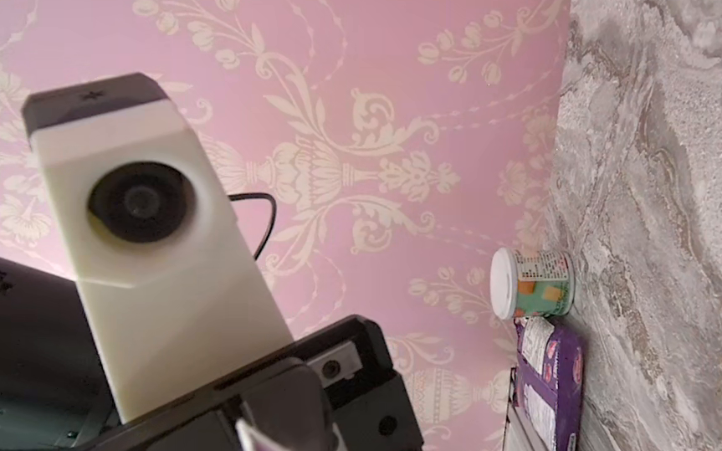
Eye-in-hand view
depth of point (353,280)
(in m)

Estimated at 0.713 metres.

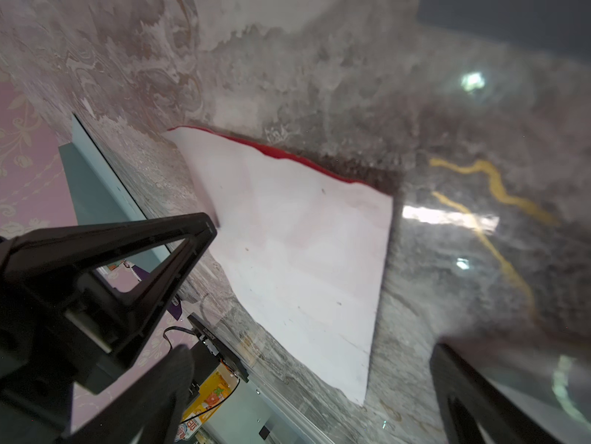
depth of point (514,358)
(in m)

Estimated at 0.073 metres.

